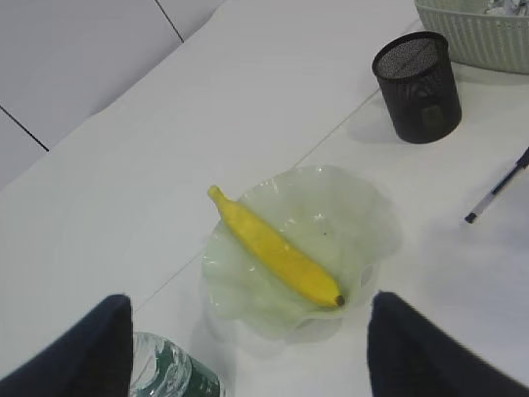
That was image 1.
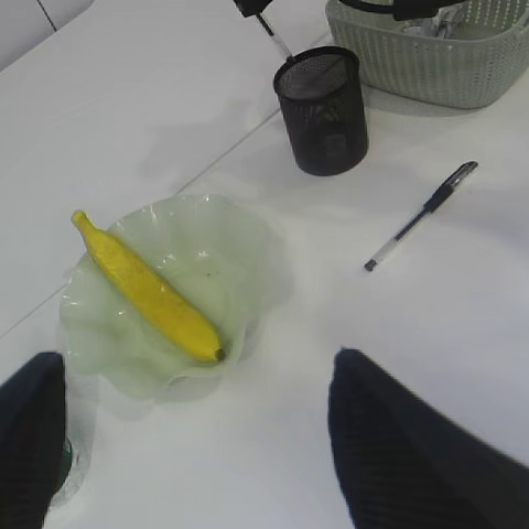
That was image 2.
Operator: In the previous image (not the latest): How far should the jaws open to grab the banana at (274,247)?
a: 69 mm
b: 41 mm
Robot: b
